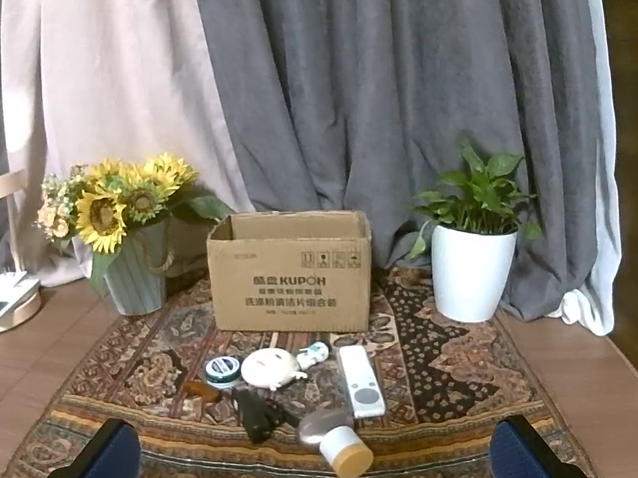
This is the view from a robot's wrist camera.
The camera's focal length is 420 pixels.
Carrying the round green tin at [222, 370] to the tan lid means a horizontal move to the right in the frame.
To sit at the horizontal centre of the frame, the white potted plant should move left.
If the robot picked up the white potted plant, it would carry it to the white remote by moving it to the left in the frame.
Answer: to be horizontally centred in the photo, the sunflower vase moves right.
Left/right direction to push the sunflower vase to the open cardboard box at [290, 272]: right.
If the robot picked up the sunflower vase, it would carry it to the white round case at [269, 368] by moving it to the right in the frame.
